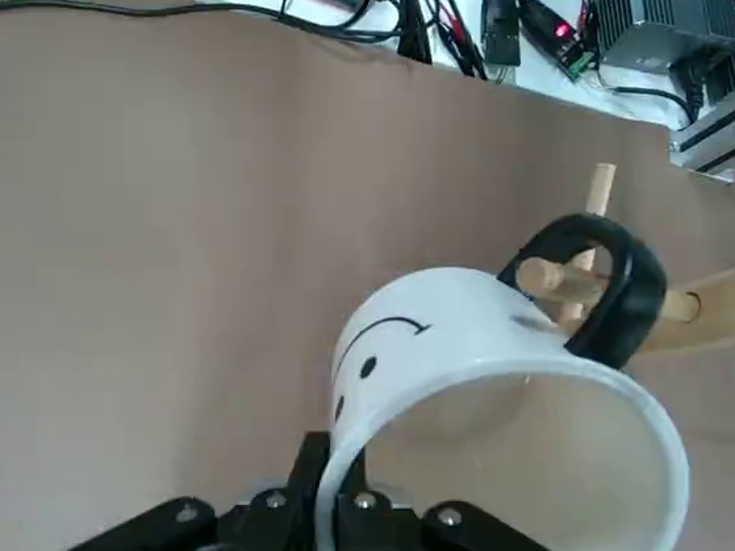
Input: I need to know which of the white mug @ (505, 422) and the black handle @ (635, 296) is farther from the camera. Reply in plain English.
Output: When the white mug @ (505, 422) and the black handle @ (635, 296) are compared by camera distance, the farther is the white mug.
Input: Depth to the surface at (673, 387), please. Reply in plain English.
Output: The range from the camera to the surface at (673, 387) is 422 millimetres.
Input: Is the surface at (625, 530) more than 90 millimetres from where the picture was taken? (Y/N)
Output: Y
Input: Tell me which of the surface at (512, 172) and the surface at (12, 84) sits nearer to the lens. Reply in plain English.
Output: Comparing the surface at (512, 172) and the surface at (12, 84), the smaller distance from the camera belongs to the surface at (12, 84).
